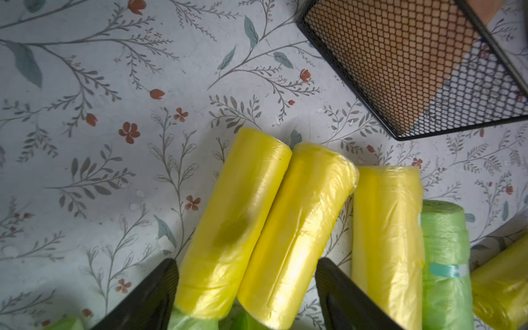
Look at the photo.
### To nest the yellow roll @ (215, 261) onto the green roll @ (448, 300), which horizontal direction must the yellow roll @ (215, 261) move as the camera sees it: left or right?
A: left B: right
B

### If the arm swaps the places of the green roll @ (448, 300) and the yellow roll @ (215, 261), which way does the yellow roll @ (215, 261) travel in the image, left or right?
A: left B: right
B

